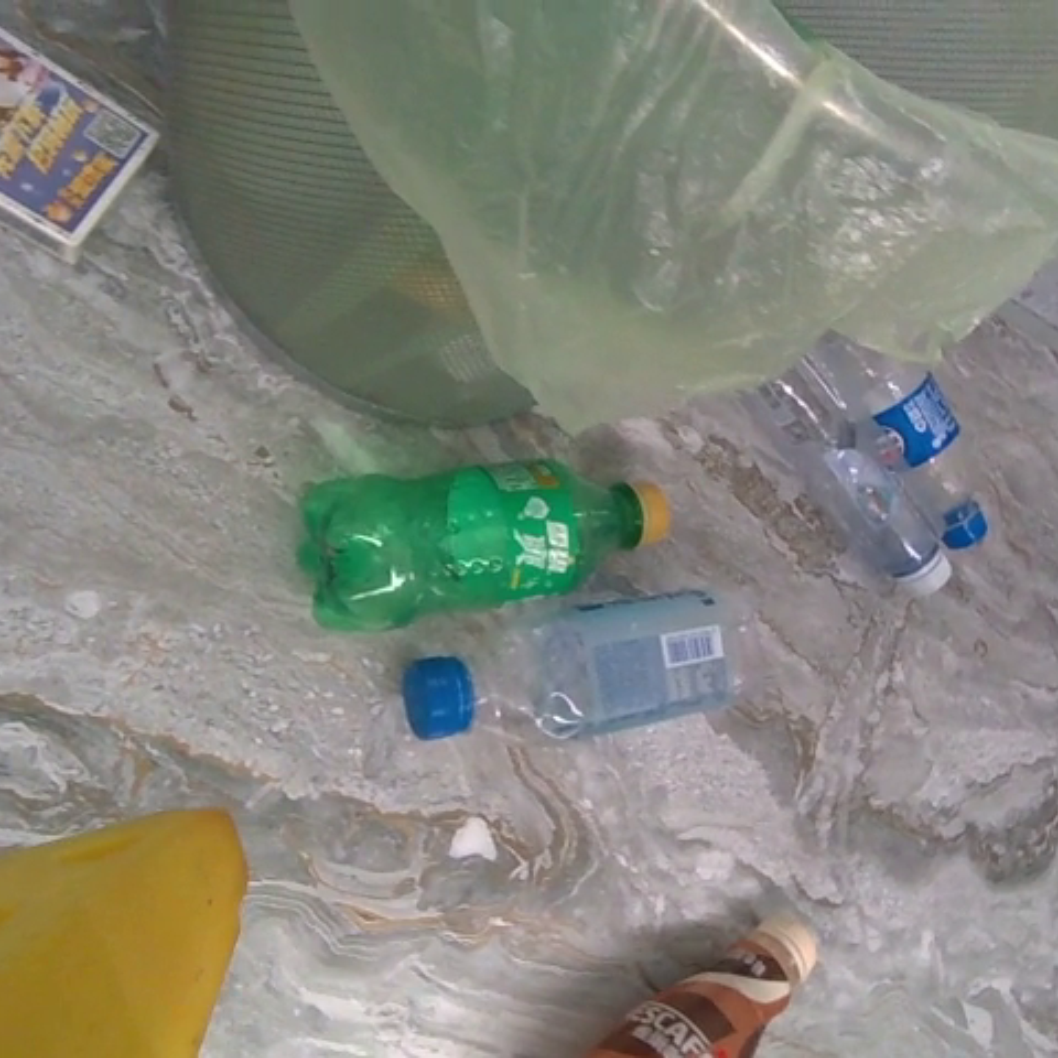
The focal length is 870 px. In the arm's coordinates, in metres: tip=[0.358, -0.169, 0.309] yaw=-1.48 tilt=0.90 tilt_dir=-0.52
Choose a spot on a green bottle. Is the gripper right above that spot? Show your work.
Green bottle: at (461, 536)
Spot straight below the gripper: (219, 779)
Error right in the image: about 0.067 m
Error up in the image: about 0.092 m
Image right, in the arm's axes = (cos(yaw), sin(yaw)) = (cos(-1.48), sin(-1.48)) = (0.091, -0.996)
Image up, in the arm's axes = (-sin(yaw), cos(yaw)) = (0.996, 0.091)
Move = error right * image right + error up * image up = 0.067 * (0.091, -0.996) + 0.092 * (0.996, 0.091) = (0.098, -0.058) m
Goal = tip + move = (0.358, -0.169) + (0.098, -0.058) = (0.456, -0.227) m
Length of the move = sqrt(0.098^2 + (-0.058)^2) = 0.114 m
Lined up (within 0.02 m)? 0.114 >= 0.02, so no
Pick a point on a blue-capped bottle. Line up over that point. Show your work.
Blue-capped bottle: at (583, 673)
Spot straight below the gripper: (219, 779)
Error right in the image: about 0.122 m
Error up in the image: about 0.043 m
Image right, in the arm's axes = (cos(yaw), sin(yaw)) = (cos(-1.48), sin(-1.48)) = (0.091, -0.996)
Image up, in the arm's axes = (-sin(yaw), cos(yaw)) = (0.996, 0.091)
Move = error right * image right + error up * image up = 0.122 * (0.091, -0.996) + 0.043 * (0.996, 0.091) = (0.054, -0.118) m
Goal = tip + move = (0.358, -0.169) + (0.054, -0.118) = (0.412, -0.287) m
Length of the move = sqrt(0.054^2 + (-0.118)^2) = 0.130 m
Lined up to begin with (within 0.02 m)? 0.130 >= 0.02, so no
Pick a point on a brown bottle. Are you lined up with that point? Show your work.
Brown bottle: at (715, 1015)
Spot straight below the gripper: (219, 779)
Error right in the image: about 0.204 m
Error up in the image: about -0.102 m
Image right, in the arm's axes = (cos(yaw), sin(yaw)) = (cos(-1.48), sin(-1.48)) = (0.091, -0.996)
Image up, in the arm's axes = (-sin(yaw), cos(yaw)) = (0.996, 0.091)
Move = error right * image right + error up * image up = 0.204 * (0.091, -0.996) + (-0.102) * (0.996, 0.091) = (-0.083, -0.212) m
Goal = tip + move = (0.358, -0.169) + (-0.083, -0.212) = (0.275, -0.381) m
Length of the move = sqrt((-0.083)^2 + (-0.212)^2) = 0.228 m
Lined up (within 0.02 m)? 0.228 >= 0.02, so no
